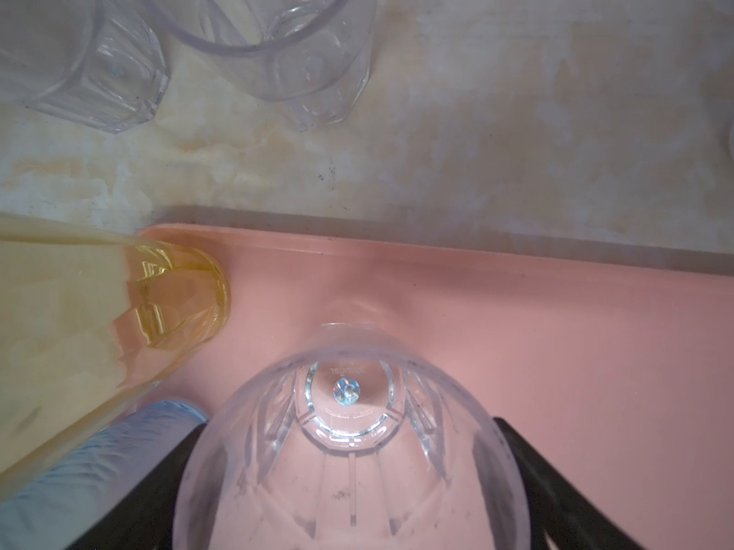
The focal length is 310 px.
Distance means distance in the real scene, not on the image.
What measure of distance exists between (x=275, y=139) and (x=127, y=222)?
4.21 inches

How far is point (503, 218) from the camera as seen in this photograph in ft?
0.576

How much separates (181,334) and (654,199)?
9.90 inches

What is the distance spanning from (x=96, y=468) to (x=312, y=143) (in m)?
0.176

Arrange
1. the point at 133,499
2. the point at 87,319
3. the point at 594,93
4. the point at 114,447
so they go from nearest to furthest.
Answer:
the point at 133,499
the point at 87,319
the point at 114,447
the point at 594,93

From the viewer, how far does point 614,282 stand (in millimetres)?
171

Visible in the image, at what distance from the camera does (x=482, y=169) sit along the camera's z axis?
174 millimetres

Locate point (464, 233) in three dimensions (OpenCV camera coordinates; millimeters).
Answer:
(55, -23, 177)

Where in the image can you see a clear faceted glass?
[353,457]

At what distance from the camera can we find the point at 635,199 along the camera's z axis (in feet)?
0.563

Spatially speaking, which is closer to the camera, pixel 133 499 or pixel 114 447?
pixel 133 499

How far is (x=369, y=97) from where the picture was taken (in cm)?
17.4

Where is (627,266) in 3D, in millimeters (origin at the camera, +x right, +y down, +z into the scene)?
(135, -4, 168)

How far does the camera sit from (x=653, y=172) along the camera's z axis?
0.559 feet

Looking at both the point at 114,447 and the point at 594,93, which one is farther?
the point at 594,93

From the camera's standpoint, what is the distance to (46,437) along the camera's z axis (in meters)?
0.079

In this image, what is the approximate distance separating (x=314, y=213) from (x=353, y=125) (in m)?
0.053

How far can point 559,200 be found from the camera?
173mm
